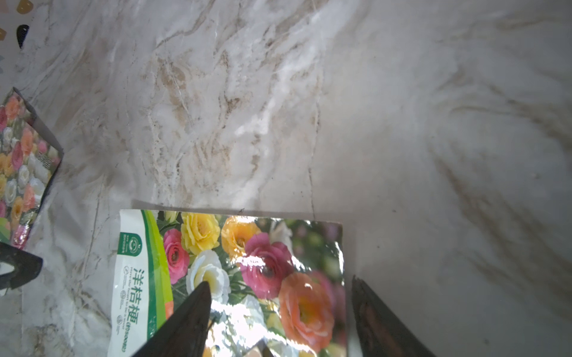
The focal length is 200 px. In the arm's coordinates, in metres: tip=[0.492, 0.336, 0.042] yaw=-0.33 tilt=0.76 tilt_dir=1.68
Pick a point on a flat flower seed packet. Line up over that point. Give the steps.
Flat flower seed packet: pixel (247, 262)
Spot straight below the gripper: (293, 283)
Error right in the picture ≈ -0.029 m
Error up in the picture ≈ 0.007 m
Picture right, in the arm's axes = (cos(yaw), sin(yaw)) = (cos(-0.33), sin(-0.33)) = (0.946, -0.324)
Picture up, in the arm's axes = (-sin(yaw), cos(yaw)) = (0.324, 0.946)
Move = error right × picture right + error up × picture up = -0.029 × (0.946, -0.324) + 0.007 × (0.324, 0.946) = (-0.025, 0.016) m
Goal = tip + move = (0.492, 0.336) + (-0.025, 0.016) = (0.467, 0.352) m
Length of the move = √((-0.025)² + 0.016²) = 0.030 m
Already lined up (within 0.02 m)? 0.030 ≥ 0.02, so no
